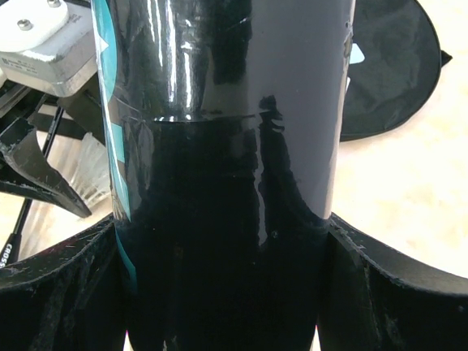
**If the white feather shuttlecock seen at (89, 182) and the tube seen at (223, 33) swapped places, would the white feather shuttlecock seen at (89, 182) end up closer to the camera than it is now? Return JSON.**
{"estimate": "yes"}

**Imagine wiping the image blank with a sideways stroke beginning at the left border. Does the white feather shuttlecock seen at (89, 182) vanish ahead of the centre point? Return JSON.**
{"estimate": "yes"}

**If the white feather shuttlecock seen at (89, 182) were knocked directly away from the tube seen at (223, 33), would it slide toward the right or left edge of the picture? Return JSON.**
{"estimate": "left"}

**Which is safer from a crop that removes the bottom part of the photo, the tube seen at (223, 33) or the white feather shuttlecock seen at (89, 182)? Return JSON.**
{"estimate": "the tube"}

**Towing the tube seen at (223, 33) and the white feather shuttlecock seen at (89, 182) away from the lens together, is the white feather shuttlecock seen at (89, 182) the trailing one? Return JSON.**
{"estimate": "no"}

